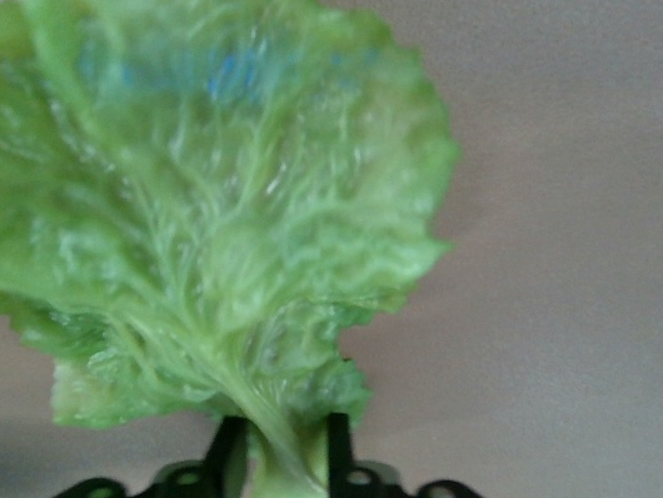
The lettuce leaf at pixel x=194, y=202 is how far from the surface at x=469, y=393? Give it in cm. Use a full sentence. The vector from the surface at x=469, y=393 to the lettuce leaf at pixel x=194, y=202 has a length of 11.2 cm.
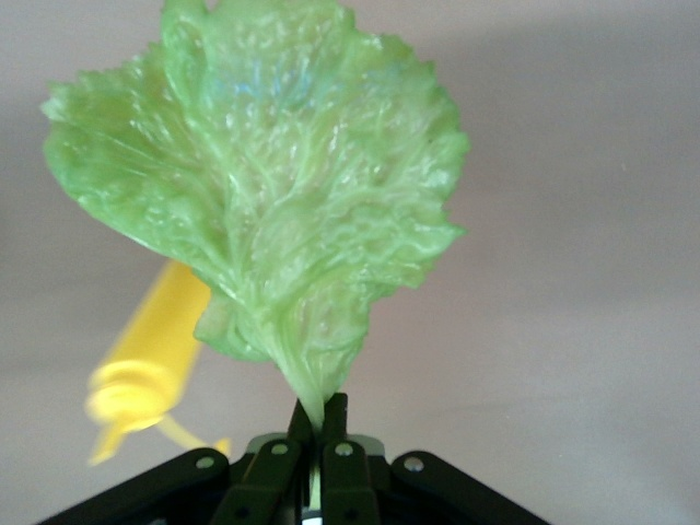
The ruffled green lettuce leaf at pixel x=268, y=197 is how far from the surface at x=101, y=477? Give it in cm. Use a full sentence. The vector from the surface at x=101, y=477 to the ruffled green lettuce leaf at pixel x=268, y=197 has a length of 59.9 cm.
